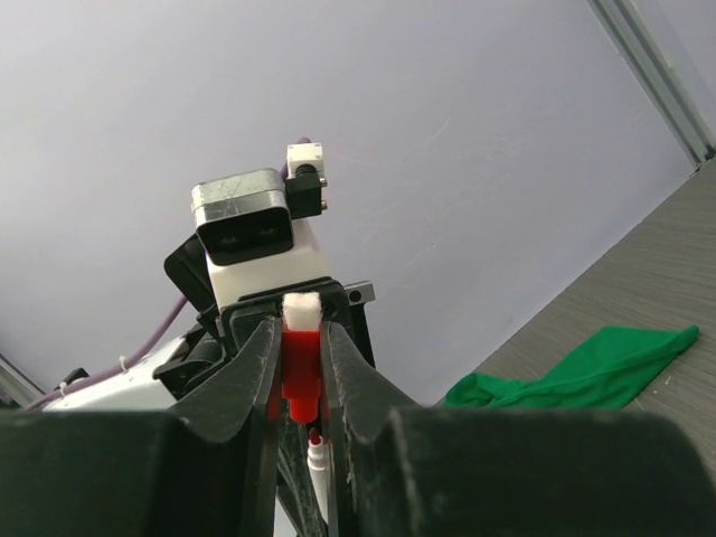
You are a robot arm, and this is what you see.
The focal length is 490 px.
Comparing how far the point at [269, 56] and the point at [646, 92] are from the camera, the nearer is the point at [269, 56].
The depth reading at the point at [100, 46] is 0.616 metres.
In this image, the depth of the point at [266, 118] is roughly 0.678 metres.
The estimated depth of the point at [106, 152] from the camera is 0.641 metres.
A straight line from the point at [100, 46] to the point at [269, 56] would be 0.226 metres long.
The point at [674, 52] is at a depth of 0.736 metres.
